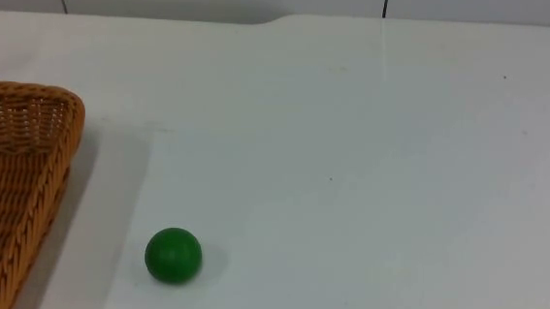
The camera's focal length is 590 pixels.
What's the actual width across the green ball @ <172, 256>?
Approximately 4.4 cm
